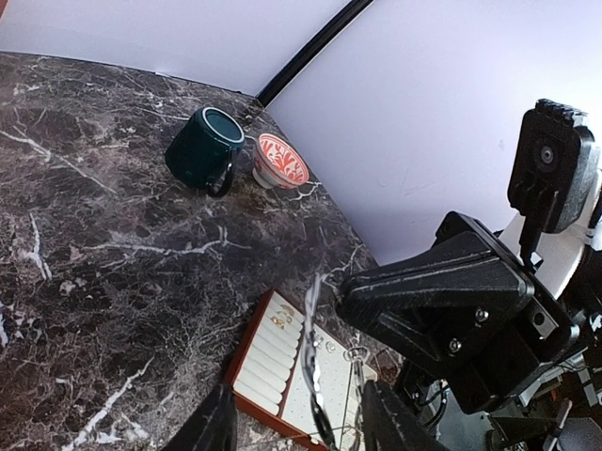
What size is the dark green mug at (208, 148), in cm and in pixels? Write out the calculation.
True size ≈ 11.1 cm
Edges: (190, 185), (226, 113)
Apparent size = √((226 − 190)² + (185 − 113)²) = 80 px
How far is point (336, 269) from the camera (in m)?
0.571
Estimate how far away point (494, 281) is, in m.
0.119
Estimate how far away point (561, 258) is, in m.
0.124
